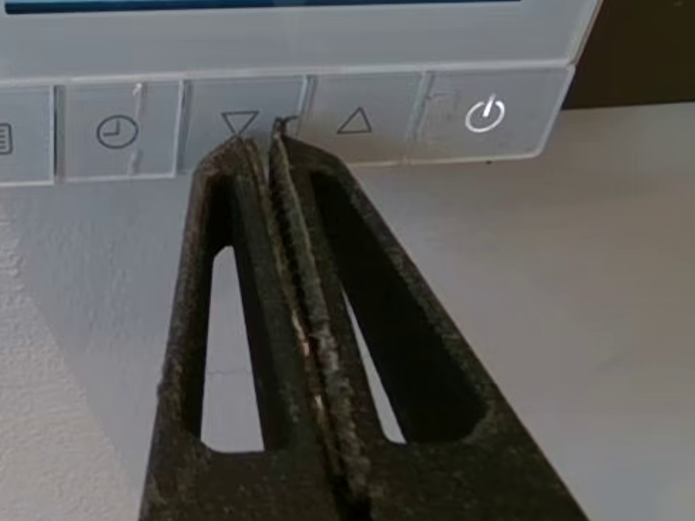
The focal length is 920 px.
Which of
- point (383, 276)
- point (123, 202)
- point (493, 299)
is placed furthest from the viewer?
point (493, 299)

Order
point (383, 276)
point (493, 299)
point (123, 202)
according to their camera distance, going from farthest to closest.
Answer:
point (493, 299), point (123, 202), point (383, 276)

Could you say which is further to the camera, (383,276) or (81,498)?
(81,498)

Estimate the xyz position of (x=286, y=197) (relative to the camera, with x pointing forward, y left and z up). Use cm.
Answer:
(11.3, 0.8, 0.8)

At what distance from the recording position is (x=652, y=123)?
17.1cm

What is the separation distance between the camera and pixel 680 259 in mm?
198

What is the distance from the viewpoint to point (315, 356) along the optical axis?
0.319 ft

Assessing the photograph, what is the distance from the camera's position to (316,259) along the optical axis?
0.345ft

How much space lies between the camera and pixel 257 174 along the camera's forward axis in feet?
0.387

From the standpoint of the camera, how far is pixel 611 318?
0.204 metres

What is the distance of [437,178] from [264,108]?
51mm

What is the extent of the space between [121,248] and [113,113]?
4.1 centimetres

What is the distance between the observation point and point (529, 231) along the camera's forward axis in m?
0.179

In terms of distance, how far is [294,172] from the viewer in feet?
0.383

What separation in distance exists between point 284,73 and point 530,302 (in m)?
0.091

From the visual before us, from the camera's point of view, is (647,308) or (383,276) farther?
(647,308)

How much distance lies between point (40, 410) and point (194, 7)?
94 millimetres

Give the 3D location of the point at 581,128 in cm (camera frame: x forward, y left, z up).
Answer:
(16.7, -3.8, 2.3)

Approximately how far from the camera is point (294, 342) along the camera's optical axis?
9.8 centimetres

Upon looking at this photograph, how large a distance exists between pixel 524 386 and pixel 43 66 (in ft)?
0.444

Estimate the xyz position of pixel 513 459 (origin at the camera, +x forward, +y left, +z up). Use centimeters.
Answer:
(8.8, -1.4, -1.8)

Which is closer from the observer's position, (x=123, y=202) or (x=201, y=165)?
(x=201, y=165)
